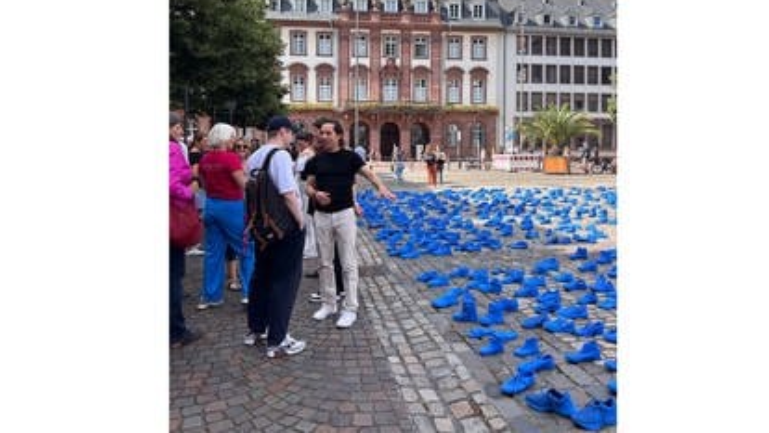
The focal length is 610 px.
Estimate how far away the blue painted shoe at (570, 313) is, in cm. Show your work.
Edge pixels: (556, 313), (588, 311)
True size across the line of sight: about 28.0 cm
Size in the image = sqrt((588 - 556)^2 + (313 - 311)^2) = 32 px
Depth = focal length * true size / size in the image = 610 * 28.0 / 32 = 533.8 cm
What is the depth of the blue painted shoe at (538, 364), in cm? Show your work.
Edge pixels: (516, 370), (554, 359)
True size across the line of sight: about 25.8 cm
Size in the image = sqrt((554 - 516)^2 + (370 - 359)^2) = 40 px
Depth = focal length * true size / size in the image = 610 * 25.8 / 40 = 393.4 cm
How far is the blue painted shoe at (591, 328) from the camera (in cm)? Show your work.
Edge pixels: (575, 331), (604, 328)
True size across the line of sight: about 23.2 cm
Size in the image = sqrt((604 - 575)^2 + (331 - 328)^2) = 29 px
Depth = focal length * true size / size in the image = 610 * 23.2 / 29 = 488.0 cm
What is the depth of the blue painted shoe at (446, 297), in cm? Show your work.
Edge pixels: (434, 307), (464, 289)
True size across the line of sight: about 34.8 cm
Size in the image = sqrt((464 - 434)^2 + (307 - 289)^2) = 35 px
Depth = focal length * true size / size in the image = 610 * 34.8 / 35 = 606.5 cm
